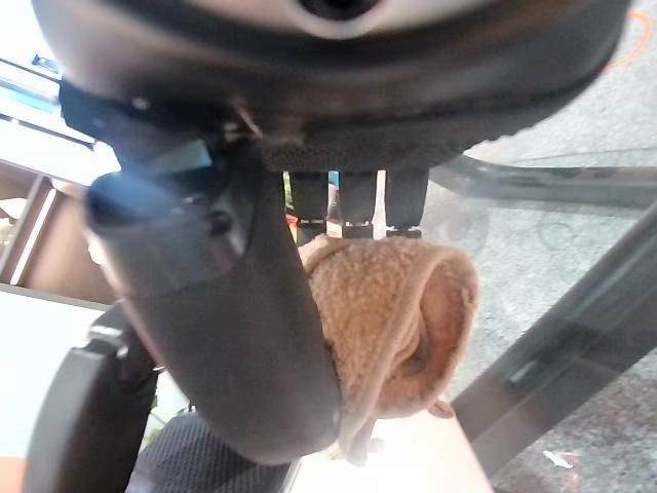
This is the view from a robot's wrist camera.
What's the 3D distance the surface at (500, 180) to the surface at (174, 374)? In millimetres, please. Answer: 716 mm
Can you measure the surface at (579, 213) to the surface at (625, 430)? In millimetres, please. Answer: 336 mm
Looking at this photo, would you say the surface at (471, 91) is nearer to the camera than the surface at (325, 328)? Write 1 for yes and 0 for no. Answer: 1
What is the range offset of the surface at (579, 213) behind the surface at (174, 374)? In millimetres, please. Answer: 469 mm
